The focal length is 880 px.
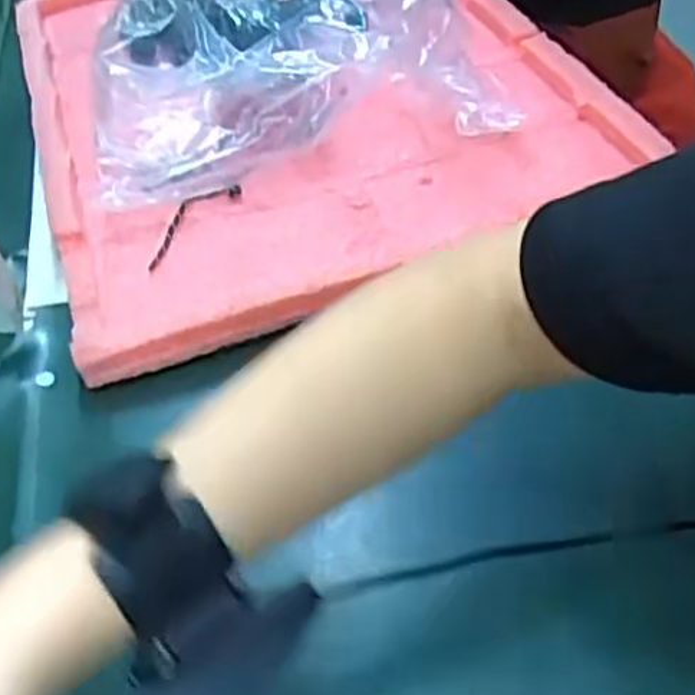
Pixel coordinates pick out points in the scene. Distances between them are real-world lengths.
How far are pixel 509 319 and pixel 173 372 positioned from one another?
0.252 m

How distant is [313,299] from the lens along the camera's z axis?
489 mm

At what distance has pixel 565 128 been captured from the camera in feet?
1.959

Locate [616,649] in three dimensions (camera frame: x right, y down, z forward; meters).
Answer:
(0.112, 0.126, 0.368)

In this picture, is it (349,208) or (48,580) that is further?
(349,208)

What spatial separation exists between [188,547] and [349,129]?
38.7 centimetres

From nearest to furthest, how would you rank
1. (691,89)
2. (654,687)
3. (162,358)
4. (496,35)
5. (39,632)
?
1. (39,632)
2. (654,687)
3. (162,358)
4. (496,35)
5. (691,89)

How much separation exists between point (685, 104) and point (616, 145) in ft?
2.094

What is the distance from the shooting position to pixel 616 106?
0.574 metres

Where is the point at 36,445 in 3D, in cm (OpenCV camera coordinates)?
(-17.0, 5.4, 48.1)

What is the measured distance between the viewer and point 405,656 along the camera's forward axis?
1.201 feet

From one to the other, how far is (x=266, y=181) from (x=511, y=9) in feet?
0.839

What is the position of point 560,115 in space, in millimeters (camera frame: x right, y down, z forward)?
(147, -160, 605)

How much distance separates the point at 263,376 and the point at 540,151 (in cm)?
37.0

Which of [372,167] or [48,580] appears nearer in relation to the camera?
[48,580]

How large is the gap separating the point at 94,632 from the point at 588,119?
479 millimetres

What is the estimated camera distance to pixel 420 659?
365 millimetres

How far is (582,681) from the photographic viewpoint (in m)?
0.362

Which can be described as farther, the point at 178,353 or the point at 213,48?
the point at 213,48

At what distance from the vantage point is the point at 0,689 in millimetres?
230

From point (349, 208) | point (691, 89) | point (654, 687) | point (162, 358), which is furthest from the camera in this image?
point (691, 89)

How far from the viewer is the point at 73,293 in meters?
0.529

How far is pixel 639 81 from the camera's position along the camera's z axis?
107.7 cm
